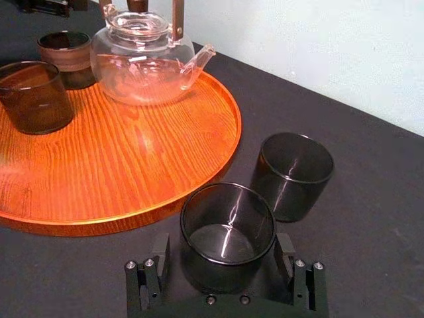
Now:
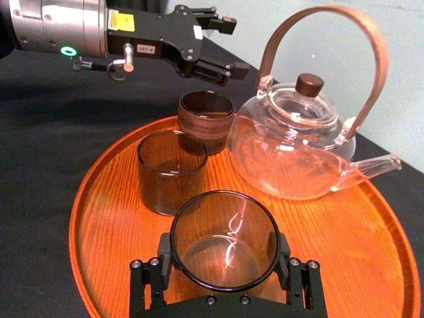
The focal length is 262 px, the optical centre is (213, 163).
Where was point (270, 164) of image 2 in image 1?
[124, 76]
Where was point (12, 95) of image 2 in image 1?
out of view
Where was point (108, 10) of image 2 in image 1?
out of view
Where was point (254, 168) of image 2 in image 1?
[114, 84]
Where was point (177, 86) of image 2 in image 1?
hidden
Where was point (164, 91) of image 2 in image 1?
[36, 46]
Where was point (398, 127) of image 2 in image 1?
[247, 40]
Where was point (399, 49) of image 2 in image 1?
out of view
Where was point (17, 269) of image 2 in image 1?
out of view
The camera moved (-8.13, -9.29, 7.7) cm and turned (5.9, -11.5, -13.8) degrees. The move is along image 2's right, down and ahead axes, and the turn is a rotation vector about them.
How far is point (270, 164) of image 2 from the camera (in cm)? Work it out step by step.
In image 1: (124, 76)
Lens distortion: small
Without the rotation = (124, 76) rotated by (-5.9, 11.5, 13.8) degrees = (199, 96)
Shift in x = 199 - 270 = -71 px
Pixels from centre = 199 - 213 = -14 px
Depth = (focal length * move right - pixels from centre * move ahead) / shift = (262 * (-8.13) - (-14) * 7.7) / (-71) = (-2130.06 - (-107.8)) / (-71) = -2022.26 / (-71) = 28.5 cm
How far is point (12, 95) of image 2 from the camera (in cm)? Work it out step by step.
In image 1: out of view, so can't triangulate
Estimated depth: about 40.3 cm
